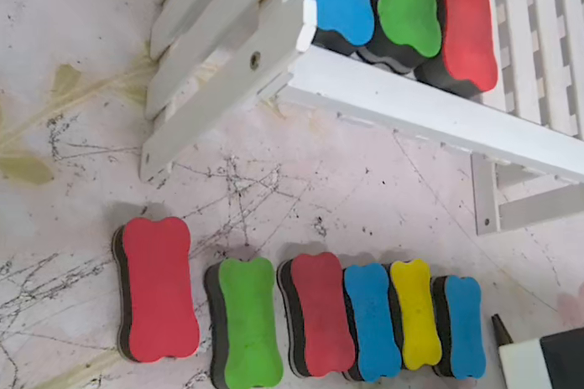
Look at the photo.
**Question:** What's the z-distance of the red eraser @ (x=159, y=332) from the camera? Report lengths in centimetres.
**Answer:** The camera is 29 centimetres from the red eraser @ (x=159, y=332).

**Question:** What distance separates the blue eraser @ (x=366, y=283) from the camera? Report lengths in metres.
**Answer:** Depth: 0.38 metres.

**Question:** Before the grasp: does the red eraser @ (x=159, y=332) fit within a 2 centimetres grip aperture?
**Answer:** No

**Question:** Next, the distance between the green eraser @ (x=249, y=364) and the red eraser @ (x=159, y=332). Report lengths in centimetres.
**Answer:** I'd say 5 centimetres.

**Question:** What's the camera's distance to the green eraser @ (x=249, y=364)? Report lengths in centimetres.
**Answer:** Somewhere near 32 centimetres.

